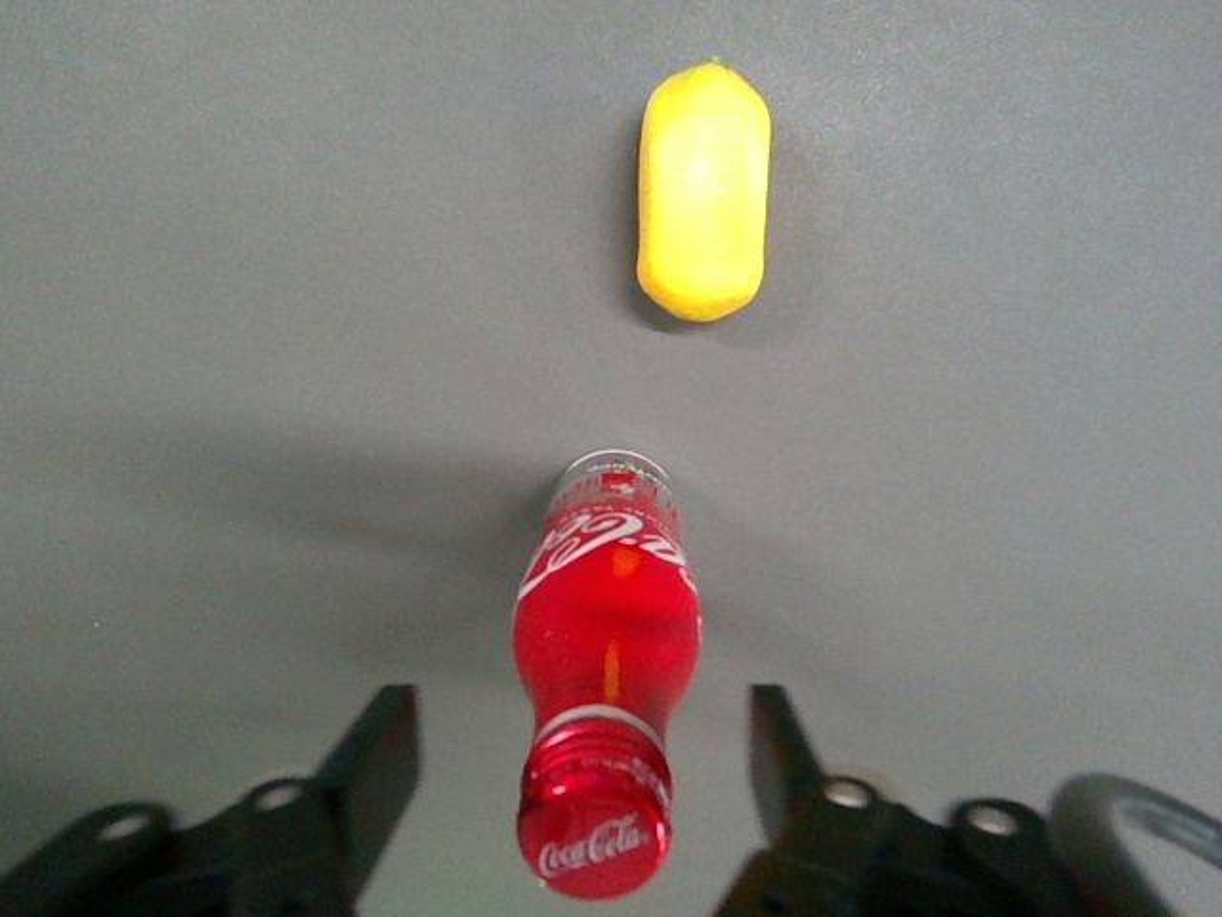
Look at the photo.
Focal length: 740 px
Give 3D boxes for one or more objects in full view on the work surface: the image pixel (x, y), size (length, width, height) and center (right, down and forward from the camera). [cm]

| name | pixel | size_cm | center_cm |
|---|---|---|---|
| red Coca-Cola bottle | [608, 619] | [4.1, 3.9, 18.6] | [0.0, 3.2, 21.3] |

